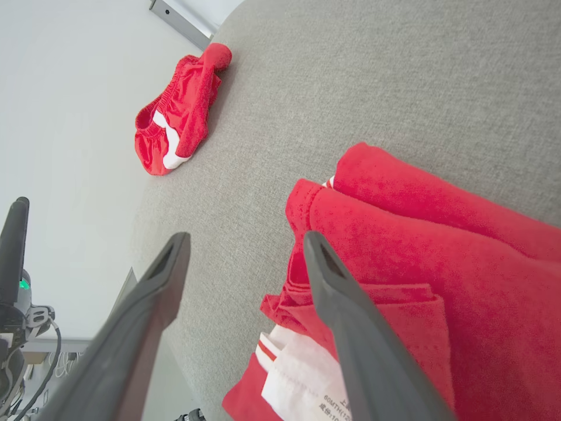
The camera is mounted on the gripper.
measured depth of the point at (x=43, y=72): 0.641 metres
farther of the point at (x=503, y=274) and the point at (x=252, y=41): the point at (x=252, y=41)
sensor-to-point at (x=190, y=134) distance: 0.302 metres
the point at (x=256, y=80) camera distance: 0.283 metres
